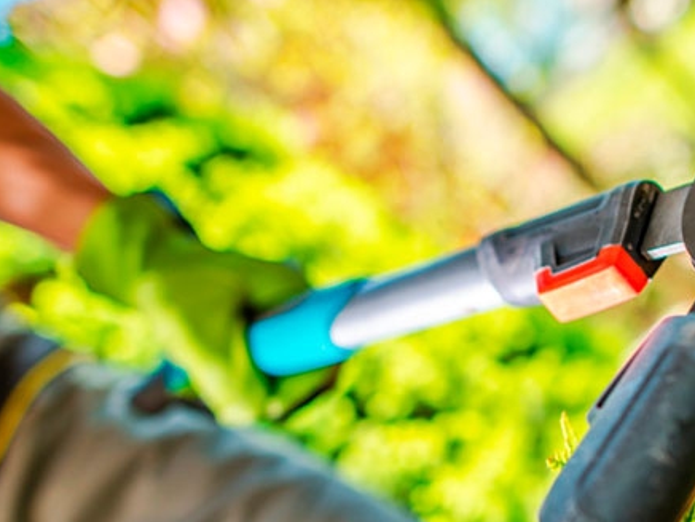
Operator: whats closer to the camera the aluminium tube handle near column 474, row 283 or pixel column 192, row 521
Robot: Of pixel column 192, row 521 and the aluminium tube handle near column 474, row 283, the one nearer the lens is the aluminium tube handle near column 474, row 283.
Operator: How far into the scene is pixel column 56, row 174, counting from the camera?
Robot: Pixel column 56, row 174 lies at roughly 28.7 inches from the camera.
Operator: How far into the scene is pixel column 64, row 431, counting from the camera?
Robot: From the lens, pixel column 64, row 431 is about 28.5 inches away.
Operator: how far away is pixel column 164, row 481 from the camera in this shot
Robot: The picture puts pixel column 164, row 481 at a depth of 27.9 inches.
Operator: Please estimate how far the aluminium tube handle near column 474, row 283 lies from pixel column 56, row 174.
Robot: A string stretched from the aluminium tube handle near column 474, row 283 to pixel column 56, row 174 would measure 17.0 inches.
